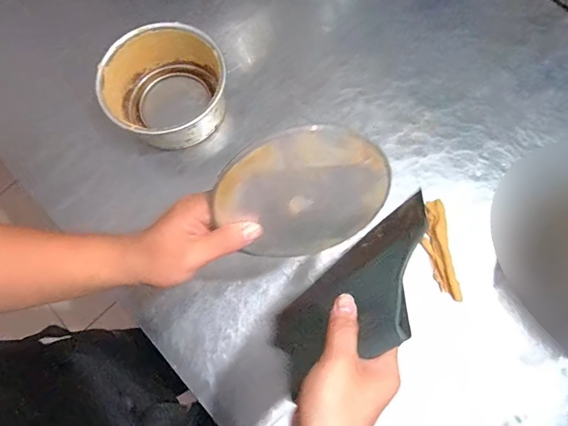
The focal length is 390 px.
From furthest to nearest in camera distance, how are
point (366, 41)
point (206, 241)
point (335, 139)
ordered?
point (366, 41) → point (206, 241) → point (335, 139)

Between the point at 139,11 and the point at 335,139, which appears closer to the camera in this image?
the point at 335,139

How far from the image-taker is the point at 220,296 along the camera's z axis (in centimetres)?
48.9

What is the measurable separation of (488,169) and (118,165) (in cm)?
50.0

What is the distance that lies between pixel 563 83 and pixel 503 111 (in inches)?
3.84

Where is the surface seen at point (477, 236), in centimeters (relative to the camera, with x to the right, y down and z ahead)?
(24.5, 3.0, 49.9)

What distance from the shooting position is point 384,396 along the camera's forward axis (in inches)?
10.52

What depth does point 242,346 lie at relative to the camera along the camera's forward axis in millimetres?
479

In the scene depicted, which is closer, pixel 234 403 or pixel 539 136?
pixel 234 403

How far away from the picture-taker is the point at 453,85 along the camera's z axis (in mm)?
560

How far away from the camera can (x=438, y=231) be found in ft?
1.610

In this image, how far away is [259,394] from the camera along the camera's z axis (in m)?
0.465

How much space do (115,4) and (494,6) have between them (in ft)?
2.043

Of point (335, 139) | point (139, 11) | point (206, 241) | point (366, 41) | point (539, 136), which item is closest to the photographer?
point (335, 139)

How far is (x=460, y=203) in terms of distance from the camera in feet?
1.683

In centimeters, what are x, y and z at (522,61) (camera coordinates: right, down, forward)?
(34.7, -22.1, 57.3)

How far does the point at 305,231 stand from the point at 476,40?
0.467m

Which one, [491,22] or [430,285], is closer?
[430,285]

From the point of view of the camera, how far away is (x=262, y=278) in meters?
0.492

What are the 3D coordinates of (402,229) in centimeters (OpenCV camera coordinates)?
(9.8, 1.3, 32.8)

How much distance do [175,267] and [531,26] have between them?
2.093ft

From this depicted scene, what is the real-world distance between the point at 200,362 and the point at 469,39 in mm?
592

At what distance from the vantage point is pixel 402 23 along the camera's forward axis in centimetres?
59.2
